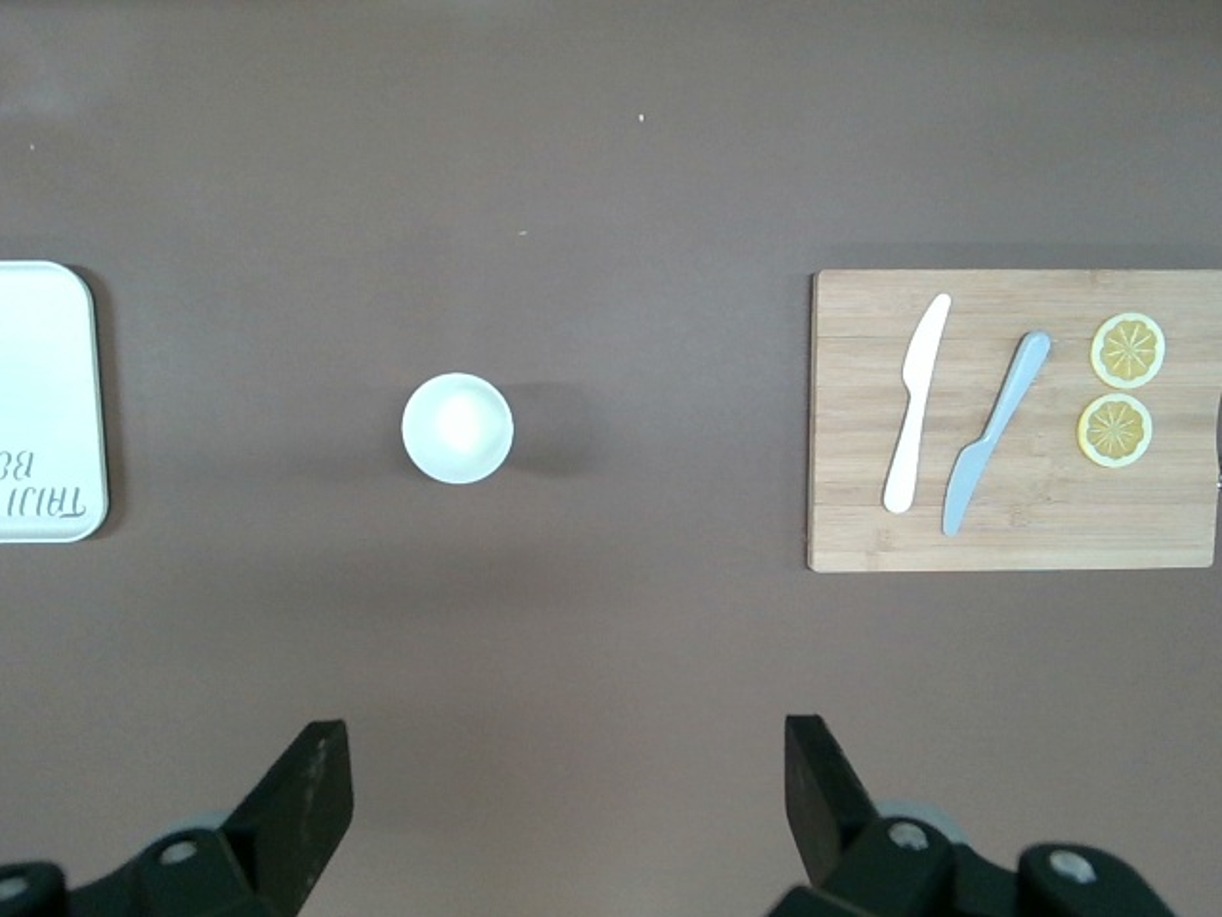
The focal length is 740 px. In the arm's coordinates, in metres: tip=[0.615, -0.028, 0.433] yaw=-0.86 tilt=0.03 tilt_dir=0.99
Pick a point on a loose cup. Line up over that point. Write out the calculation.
Loose cup: pixel (457, 428)
Going straight down, the gripper lands at: (602, 491)
Error right in the image ~ -0.098 m
Error up in the image ~ 0.055 m
Image right, in the arm's axes = (cos(yaw), sin(yaw)) = (cos(-0.86), sin(-0.86)) = (0.652, -0.758)
Image up, in the arm's axes = (-sin(yaw), cos(yaw)) = (0.758, 0.652)
Move = error right * image right + error up * image up = -0.098 * (0.652, -0.758) + 0.055 * (0.758, 0.652) = (-0.022, 0.110) m
Target = tip + move = (0.615, -0.028) + (-0.022, 0.110) = (0.593, 0.082) m
Length of the move = sqrt((-0.022)**2 + 0.110**2) = 0.112 m
Lined up already (within 0.02 m)? 0.112 >= 0.02, so no
